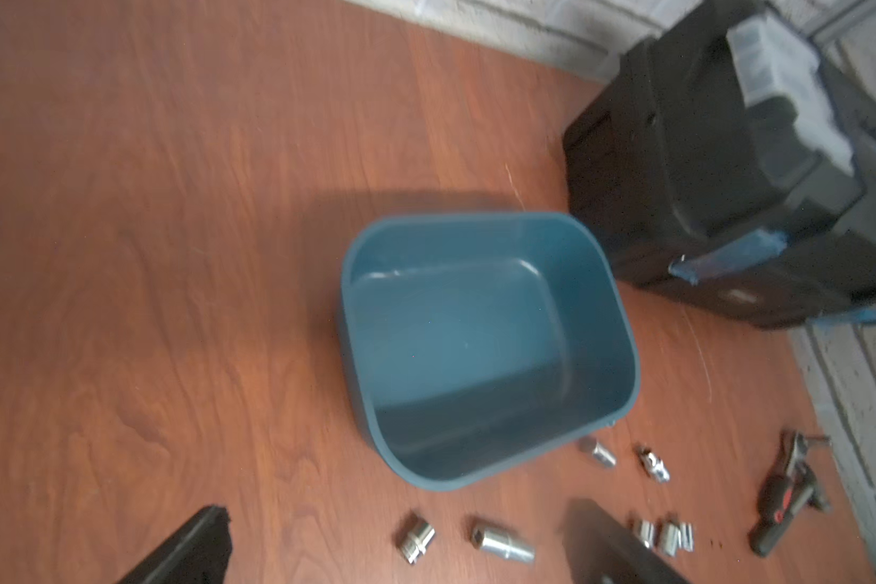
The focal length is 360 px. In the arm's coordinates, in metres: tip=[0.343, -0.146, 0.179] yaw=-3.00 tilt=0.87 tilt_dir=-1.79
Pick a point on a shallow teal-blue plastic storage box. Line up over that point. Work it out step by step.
Shallow teal-blue plastic storage box: pixel (488, 347)
Going straight down, the gripper lands at: (305, 465)
Offset right in the picture ≈ 0.150 m
Offset up in the picture ≈ 0.087 m
Picture right, in the arm's axes = (cos(yaw), sin(yaw)) = (cos(-3.00), sin(-3.00)) = (-0.990, -0.141)
Picture up, in the arm's axes = (-sin(yaw), cos(yaw)) = (0.141, -0.990)
Move = offset right * picture right + offset up * picture up = 0.150 * (-0.990, -0.141) + 0.087 * (0.141, -0.990) = (-0.136, -0.107) m
Target = tip + move = (0.343, -0.146) + (-0.136, -0.107) = (0.207, -0.253) m
Distance to move = sqrt((-0.136)^2 + (-0.107)^2) = 0.173 m
Lined up already (within 0.02 m)? 0.173 >= 0.02, so no
